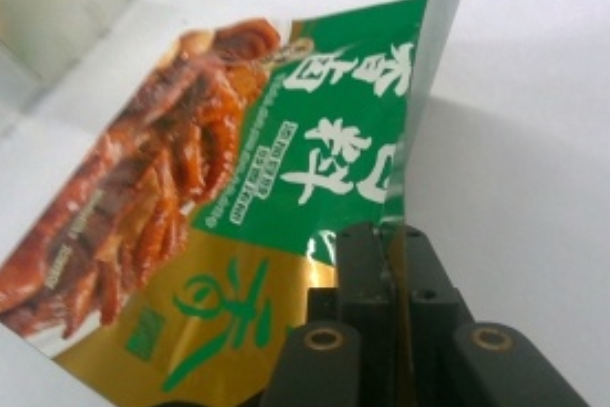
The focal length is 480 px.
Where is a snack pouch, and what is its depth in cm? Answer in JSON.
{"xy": [155, 277], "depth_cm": 18.4}
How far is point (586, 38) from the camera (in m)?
0.193
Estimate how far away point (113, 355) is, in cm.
17.5
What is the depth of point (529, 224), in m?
0.162
